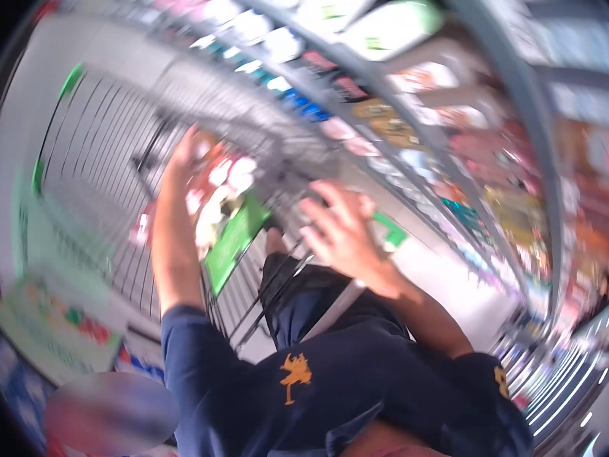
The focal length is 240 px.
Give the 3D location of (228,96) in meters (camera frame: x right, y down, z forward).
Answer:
(-0.381, -0.641, 0.969)

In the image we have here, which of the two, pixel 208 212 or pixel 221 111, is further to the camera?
pixel 221 111

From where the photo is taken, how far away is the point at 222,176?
1.696 feet

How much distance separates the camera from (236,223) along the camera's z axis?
2.006 ft

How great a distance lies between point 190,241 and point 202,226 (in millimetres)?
279

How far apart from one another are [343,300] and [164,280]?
0.291 metres

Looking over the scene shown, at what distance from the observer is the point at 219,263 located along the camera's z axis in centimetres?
58.9

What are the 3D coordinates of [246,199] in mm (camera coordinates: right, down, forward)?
(-157, -79, 620)

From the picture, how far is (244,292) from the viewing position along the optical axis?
744mm

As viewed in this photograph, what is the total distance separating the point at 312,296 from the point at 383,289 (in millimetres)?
307

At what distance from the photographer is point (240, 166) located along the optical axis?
1.856ft

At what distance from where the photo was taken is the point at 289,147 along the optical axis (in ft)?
3.713

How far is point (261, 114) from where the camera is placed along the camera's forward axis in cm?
101.2

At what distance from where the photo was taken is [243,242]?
0.549m

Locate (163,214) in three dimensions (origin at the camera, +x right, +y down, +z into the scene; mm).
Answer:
(-237, -24, 340)

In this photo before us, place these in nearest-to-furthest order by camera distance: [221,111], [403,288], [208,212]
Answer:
[403,288] → [208,212] → [221,111]

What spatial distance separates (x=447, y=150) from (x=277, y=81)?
622mm

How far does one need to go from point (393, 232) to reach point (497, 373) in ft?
0.966

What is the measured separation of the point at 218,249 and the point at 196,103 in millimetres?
771

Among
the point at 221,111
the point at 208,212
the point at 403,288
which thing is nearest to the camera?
the point at 403,288

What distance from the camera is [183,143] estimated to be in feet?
1.448
